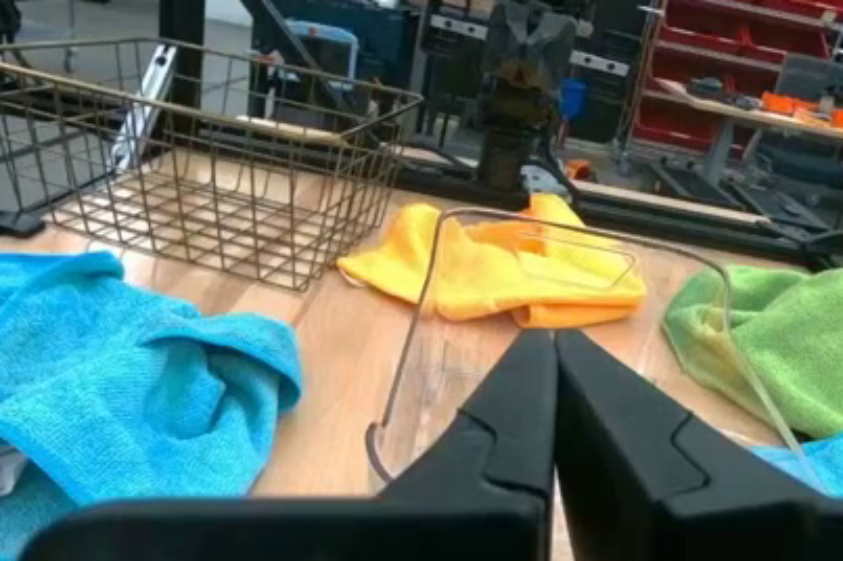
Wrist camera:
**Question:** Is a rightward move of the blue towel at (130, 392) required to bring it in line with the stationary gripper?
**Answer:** Yes

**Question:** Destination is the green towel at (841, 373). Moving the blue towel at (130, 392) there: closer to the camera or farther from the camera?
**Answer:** Farther

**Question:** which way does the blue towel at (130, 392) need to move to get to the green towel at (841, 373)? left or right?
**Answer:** Right

